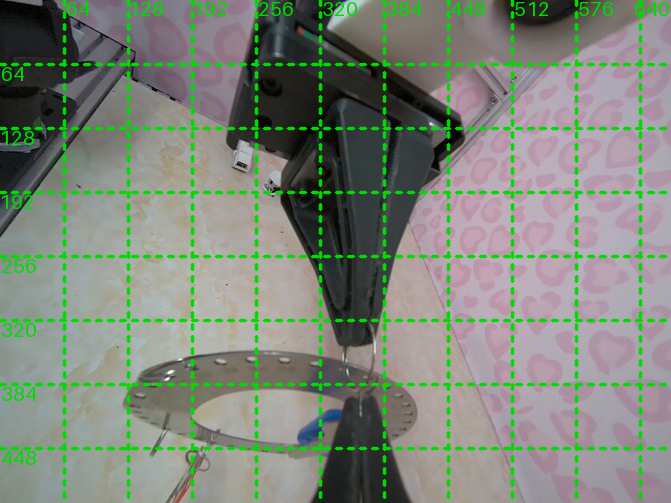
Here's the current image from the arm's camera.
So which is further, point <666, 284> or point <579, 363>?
point <579, 363>

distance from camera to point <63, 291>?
about 28.8 cm

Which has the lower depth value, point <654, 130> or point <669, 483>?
point <669, 483>

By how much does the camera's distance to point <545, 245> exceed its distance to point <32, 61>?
about 27.5 cm

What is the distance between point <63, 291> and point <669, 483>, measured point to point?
about 76.1 cm

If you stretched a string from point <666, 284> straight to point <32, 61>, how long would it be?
about 81.1 cm

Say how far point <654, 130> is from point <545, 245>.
about 24.8 cm

